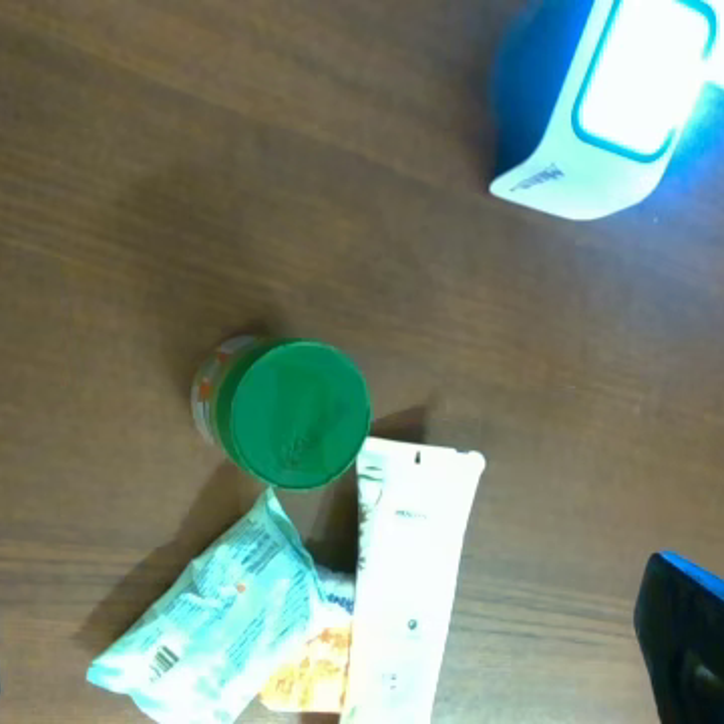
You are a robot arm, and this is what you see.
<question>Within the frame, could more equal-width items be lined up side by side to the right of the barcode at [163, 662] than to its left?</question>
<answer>Yes.</answer>
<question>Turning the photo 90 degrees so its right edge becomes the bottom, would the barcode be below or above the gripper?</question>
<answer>Above.</answer>
